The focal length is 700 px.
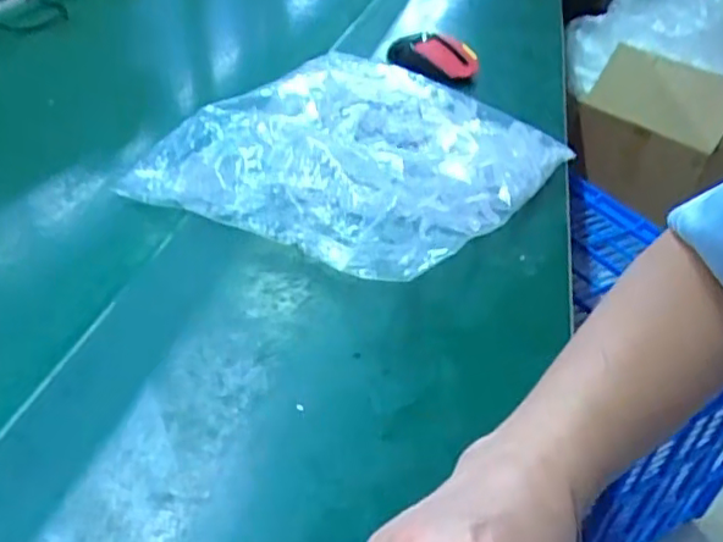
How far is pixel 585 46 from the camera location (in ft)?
5.438

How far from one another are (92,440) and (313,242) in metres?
0.214

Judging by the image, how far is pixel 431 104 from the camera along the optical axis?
2.280ft

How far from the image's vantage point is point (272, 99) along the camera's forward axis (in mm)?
688

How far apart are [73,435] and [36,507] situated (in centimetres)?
4.4

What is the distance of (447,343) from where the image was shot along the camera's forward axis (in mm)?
468

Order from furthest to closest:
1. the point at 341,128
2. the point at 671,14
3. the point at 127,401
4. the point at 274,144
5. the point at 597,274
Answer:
the point at 671,14
the point at 597,274
the point at 341,128
the point at 274,144
the point at 127,401

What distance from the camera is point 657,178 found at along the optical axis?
4.880 ft

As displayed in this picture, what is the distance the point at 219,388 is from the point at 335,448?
0.077 meters

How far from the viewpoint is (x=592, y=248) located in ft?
3.672

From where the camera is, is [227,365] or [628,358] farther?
[227,365]

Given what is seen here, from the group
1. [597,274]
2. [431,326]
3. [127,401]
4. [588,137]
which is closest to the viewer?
[127,401]

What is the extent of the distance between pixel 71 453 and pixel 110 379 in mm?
54

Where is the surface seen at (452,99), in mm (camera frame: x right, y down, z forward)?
(93, -176, 719)

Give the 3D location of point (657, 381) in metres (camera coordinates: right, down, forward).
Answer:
(0.154, 0.057, 0.363)

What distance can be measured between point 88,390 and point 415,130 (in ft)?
1.306

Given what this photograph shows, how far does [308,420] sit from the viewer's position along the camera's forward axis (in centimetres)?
39.6

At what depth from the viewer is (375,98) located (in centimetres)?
70.3

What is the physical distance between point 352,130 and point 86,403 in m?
0.382

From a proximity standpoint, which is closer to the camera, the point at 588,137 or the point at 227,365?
the point at 227,365

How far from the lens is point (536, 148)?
2.241ft

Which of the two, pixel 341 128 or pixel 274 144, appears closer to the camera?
pixel 274 144

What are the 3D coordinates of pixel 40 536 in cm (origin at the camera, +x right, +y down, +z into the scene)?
(-14.5, 12.0, 31.7)
